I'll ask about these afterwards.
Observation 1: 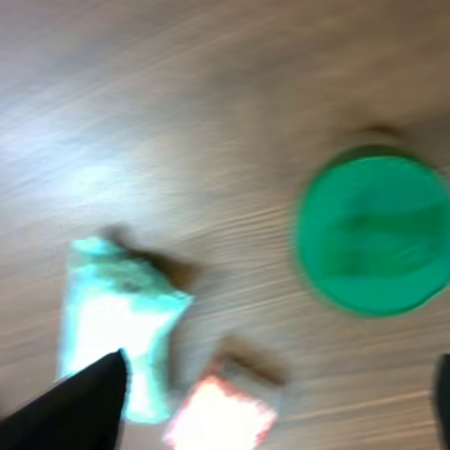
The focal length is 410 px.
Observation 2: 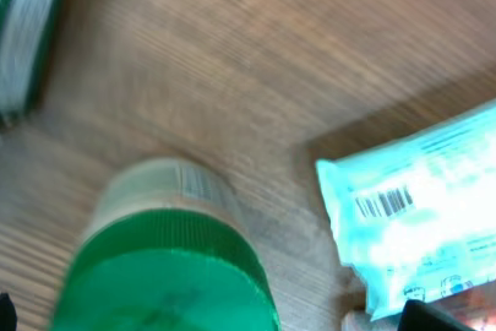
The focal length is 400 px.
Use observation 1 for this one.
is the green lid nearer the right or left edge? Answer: Right.
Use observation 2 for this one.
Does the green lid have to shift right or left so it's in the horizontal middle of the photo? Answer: Right.
